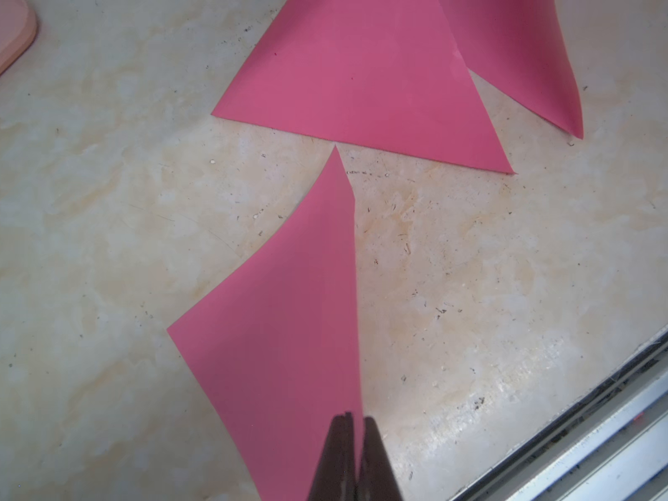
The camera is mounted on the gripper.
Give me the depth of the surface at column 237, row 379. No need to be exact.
20 centimetres.
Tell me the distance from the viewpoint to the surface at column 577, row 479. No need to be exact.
17 centimetres.
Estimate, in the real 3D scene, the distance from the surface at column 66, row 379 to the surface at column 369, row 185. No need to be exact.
26 centimetres.
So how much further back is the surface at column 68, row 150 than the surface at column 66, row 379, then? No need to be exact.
4 centimetres.
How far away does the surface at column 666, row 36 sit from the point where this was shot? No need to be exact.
23 centimetres.
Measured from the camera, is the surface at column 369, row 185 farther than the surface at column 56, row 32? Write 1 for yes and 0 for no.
0
